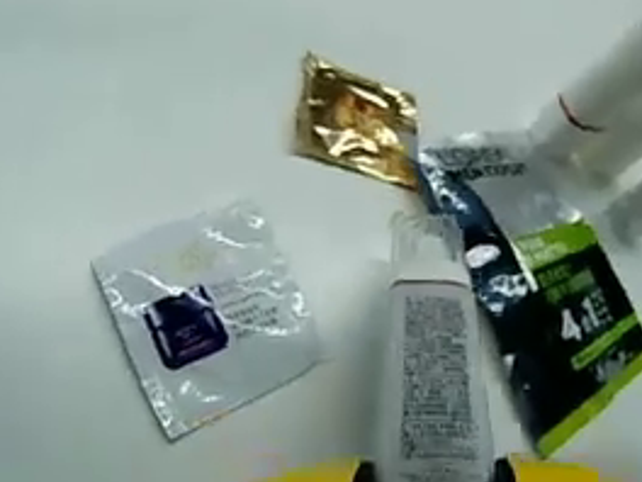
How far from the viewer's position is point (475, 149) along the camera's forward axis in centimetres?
25.7

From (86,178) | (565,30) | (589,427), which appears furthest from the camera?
(565,30)

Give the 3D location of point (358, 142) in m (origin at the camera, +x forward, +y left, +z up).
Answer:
(0.228, -0.016, 0.044)

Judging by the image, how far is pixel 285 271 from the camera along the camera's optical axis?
183 mm

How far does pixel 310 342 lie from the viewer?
0.17 meters

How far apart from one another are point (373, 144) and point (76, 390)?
161mm

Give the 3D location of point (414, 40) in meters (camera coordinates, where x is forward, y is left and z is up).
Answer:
(0.291, -0.053, 0.122)

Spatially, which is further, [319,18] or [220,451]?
[319,18]

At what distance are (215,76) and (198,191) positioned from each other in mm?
60

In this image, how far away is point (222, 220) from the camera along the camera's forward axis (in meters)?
0.18

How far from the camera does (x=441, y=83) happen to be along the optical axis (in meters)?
0.28

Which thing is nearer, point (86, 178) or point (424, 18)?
point (86, 178)

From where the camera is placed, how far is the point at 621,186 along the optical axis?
0.33 metres

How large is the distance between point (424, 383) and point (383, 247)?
0.292ft

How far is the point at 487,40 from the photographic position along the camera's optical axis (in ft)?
1.10

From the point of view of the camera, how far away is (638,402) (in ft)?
0.74

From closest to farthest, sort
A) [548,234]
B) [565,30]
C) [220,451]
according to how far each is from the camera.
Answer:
[220,451] → [548,234] → [565,30]

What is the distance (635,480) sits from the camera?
7.92 inches

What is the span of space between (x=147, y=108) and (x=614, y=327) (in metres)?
0.25

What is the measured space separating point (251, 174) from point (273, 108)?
3.8 centimetres

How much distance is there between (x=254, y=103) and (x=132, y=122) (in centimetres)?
5.5

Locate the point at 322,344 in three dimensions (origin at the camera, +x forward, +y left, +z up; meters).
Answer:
(0.176, 0.000, -0.035)

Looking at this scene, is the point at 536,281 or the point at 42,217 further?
the point at 536,281
